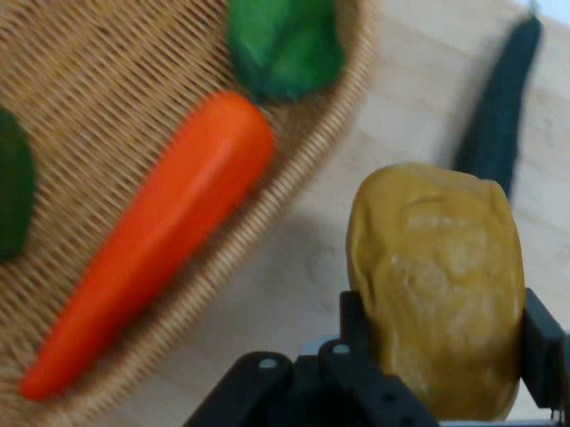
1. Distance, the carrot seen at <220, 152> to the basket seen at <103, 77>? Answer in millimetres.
roughly 105 millimeters
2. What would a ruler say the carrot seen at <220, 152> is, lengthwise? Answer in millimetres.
roughly 165 millimeters
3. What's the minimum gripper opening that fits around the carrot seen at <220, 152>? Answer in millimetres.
roughly 36 millimeters
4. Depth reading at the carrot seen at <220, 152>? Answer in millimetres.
roughly 304 millimeters
